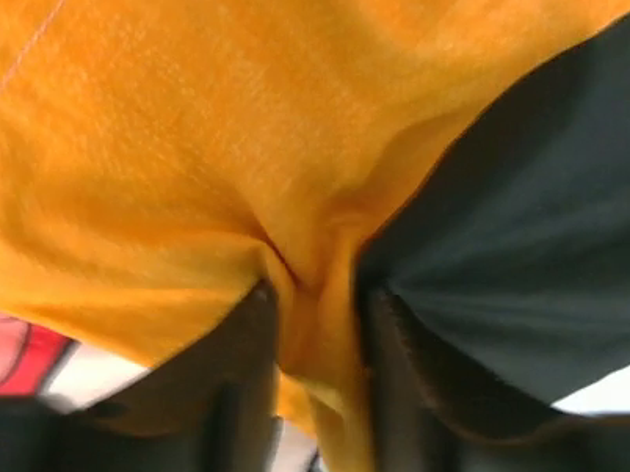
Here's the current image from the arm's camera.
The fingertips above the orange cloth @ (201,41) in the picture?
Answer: no
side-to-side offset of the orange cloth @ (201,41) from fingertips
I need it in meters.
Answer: 0.02 meters left
